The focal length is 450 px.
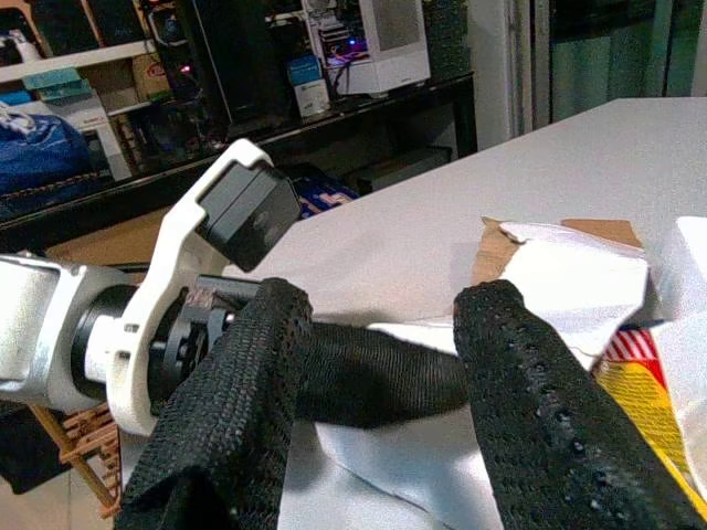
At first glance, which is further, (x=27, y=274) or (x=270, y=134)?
(x=270, y=134)

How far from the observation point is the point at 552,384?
0.211 ft

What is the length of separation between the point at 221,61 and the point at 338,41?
0.369m

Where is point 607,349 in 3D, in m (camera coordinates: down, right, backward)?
(0.036, 0.103, -0.179)

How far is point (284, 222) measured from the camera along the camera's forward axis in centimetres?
19.0

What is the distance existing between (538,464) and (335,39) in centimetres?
130.5

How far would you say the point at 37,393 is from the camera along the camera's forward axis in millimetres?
163

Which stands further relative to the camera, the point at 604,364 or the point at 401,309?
the point at 401,309

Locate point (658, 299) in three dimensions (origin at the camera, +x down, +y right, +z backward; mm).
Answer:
(20, 156, -226)

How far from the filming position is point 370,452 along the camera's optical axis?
169 mm

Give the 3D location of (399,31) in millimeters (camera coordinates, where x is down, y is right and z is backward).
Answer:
(-592, 122, -1155)

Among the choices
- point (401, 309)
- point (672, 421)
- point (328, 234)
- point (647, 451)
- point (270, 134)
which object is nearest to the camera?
point (647, 451)

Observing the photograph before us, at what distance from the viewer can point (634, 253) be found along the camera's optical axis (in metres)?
0.237

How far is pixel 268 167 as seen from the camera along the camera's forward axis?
18.1 centimetres

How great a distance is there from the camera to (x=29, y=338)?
0.164m

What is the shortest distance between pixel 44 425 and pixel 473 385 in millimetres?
986

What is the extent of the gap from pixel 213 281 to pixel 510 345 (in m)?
0.125

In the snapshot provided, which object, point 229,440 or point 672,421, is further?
point 672,421

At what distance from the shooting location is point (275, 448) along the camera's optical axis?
0.067 meters

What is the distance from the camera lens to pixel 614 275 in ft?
0.700

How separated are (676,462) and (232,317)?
0.495 ft

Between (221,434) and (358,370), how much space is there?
2.99 inches

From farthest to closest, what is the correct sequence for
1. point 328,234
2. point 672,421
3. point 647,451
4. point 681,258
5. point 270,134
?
point 270,134, point 328,234, point 681,258, point 672,421, point 647,451
